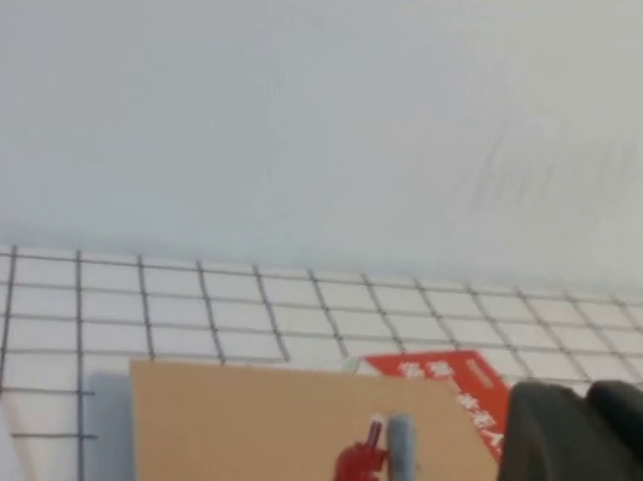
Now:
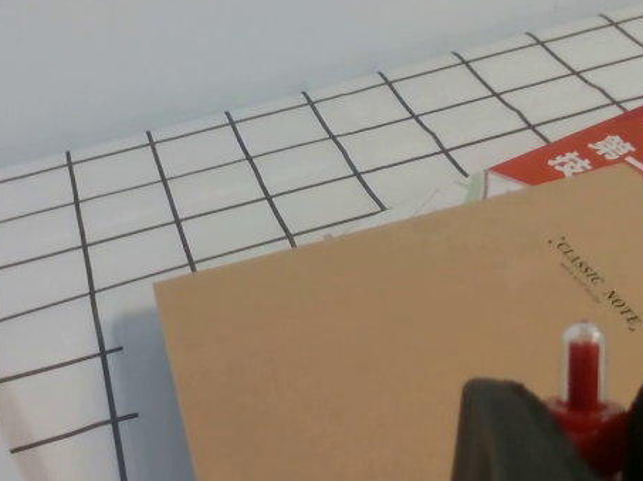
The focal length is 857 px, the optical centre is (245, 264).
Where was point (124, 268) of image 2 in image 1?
[104, 343]
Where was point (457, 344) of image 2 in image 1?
[313, 450]
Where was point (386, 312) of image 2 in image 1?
[276, 420]
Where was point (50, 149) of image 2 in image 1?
[64, 245]
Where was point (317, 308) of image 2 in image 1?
[233, 405]
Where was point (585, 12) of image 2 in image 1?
[455, 278]
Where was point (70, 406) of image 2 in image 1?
[52, 419]
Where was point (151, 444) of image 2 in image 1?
[103, 458]
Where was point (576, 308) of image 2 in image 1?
hidden
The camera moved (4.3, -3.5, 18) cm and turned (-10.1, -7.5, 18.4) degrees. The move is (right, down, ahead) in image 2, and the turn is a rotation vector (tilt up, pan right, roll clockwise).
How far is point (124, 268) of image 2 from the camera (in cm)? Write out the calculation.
In image 1: (104, 343)
Lens distortion: small
With the camera's turn undone = (104, 343) rotated by (10.1, 7.5, -18.4) degrees = (224, 216)
Disparity in x = 224 - 124 = 100 px
Pixels from centre = 224 - 245 = -21 px
Depth = (focal length · move right - pixels from centre · move ahead) / disparity = (857 · 4.3 - (-21) · 18) / 100 = (3685.1 - (-378)) / 100 = 4063.1 / 100 = 40.6 cm
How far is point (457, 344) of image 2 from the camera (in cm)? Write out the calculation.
In image 1: (313, 450)
Lens distortion: small
With the camera's turn undone = (313, 450) rotated by (10.1, 7.5, -18.4) degrees = (455, 252)
Disparity in y = 252 - 344 = -92 px
Pixels from centre = 252 - 264 = -12 px
Depth = (focal length · move down - pixels from centre · move ahead) / disparity = (857 · (-3.5) - (-12) · 18) / (-92) = (-2999.5 - (-216)) / (-92) = -2783.5 / (-92) = 30.3 cm
